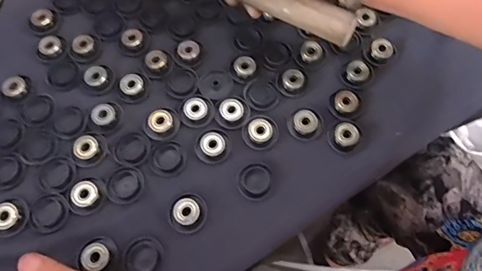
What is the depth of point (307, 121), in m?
0.393
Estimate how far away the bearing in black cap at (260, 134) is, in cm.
39.3
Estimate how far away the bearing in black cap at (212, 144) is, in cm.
38.9
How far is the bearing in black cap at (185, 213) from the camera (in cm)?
36.2
